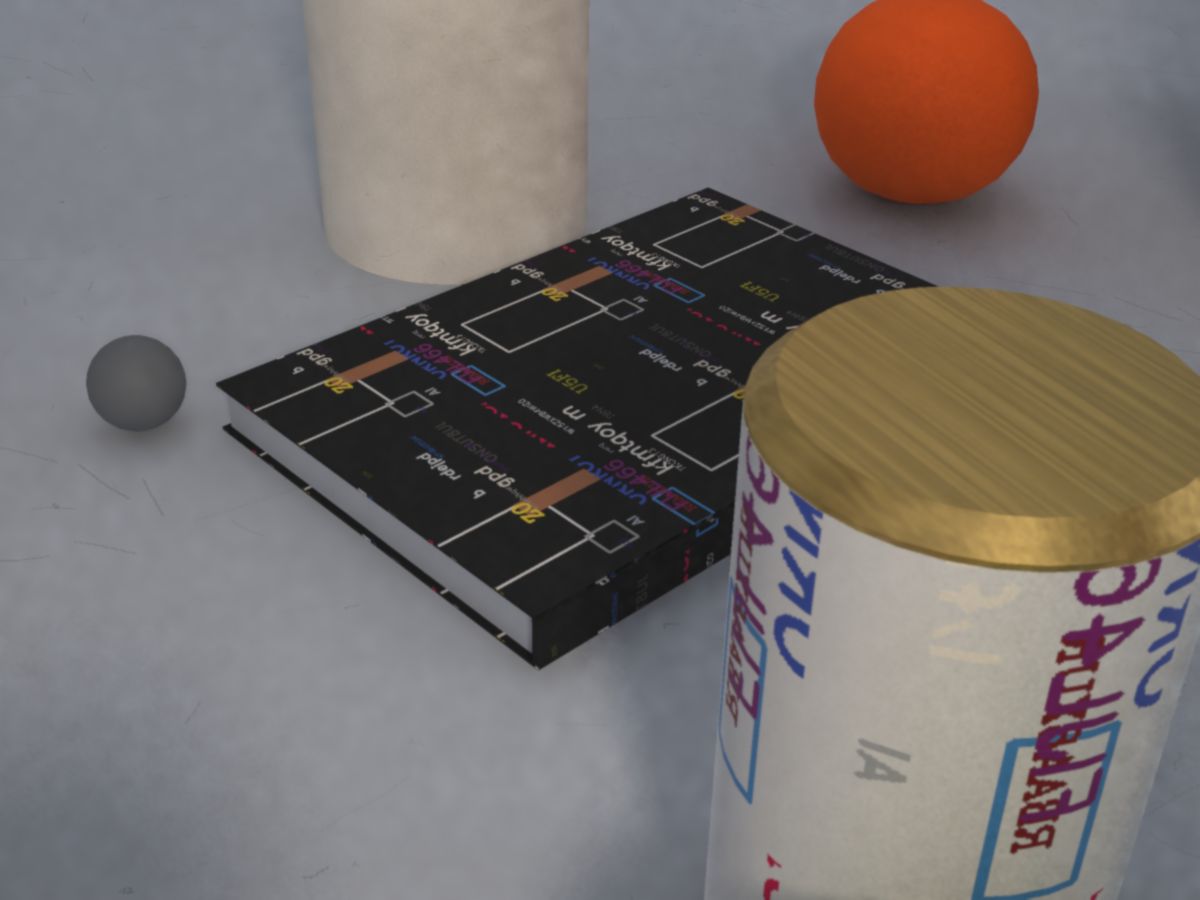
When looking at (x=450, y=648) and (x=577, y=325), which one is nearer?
(x=450, y=648)

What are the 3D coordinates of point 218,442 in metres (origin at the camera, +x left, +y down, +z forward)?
(0.102, -0.002, 0.408)

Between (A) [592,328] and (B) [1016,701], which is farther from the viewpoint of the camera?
(A) [592,328]

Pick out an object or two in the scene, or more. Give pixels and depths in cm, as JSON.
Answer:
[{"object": "book", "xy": [555, 414], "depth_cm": 39.4}]

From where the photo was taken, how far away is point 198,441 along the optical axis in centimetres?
40.8

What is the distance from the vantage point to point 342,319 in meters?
0.47

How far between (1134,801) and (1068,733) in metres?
0.03

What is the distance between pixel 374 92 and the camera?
1.488ft

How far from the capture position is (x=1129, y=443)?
0.630ft

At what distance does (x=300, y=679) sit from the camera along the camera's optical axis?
0.33 meters

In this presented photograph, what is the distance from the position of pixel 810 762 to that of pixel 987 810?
24 mm

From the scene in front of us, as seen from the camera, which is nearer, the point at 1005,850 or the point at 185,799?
the point at 1005,850

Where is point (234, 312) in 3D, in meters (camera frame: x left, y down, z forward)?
(0.112, -0.042, 0.468)

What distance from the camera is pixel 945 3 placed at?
0.51m

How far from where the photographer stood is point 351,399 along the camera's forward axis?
15.71 inches

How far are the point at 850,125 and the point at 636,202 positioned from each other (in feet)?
0.26

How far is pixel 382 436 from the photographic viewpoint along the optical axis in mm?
385

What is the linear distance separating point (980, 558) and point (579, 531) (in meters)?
0.18
